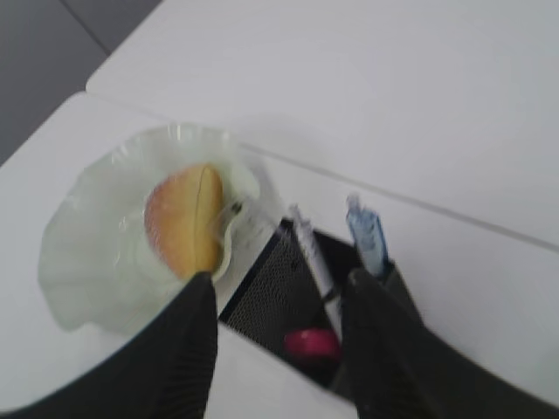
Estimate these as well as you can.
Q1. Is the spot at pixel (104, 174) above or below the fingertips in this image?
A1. above

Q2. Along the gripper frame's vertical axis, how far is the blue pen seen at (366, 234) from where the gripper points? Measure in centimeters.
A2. down: 2.2 centimeters

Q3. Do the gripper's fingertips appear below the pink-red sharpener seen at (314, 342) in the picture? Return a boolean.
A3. false

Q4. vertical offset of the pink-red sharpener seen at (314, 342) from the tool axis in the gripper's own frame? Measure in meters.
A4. down: 0.123 meters

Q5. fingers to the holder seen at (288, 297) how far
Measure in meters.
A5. 0.161 meters

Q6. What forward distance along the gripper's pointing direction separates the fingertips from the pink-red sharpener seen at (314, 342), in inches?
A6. 4.1 inches

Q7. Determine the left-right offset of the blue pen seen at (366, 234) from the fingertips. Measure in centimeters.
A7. right: 4.1 centimeters

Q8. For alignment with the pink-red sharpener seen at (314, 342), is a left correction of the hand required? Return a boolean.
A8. false

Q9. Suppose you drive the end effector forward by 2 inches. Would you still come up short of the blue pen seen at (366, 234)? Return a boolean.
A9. true

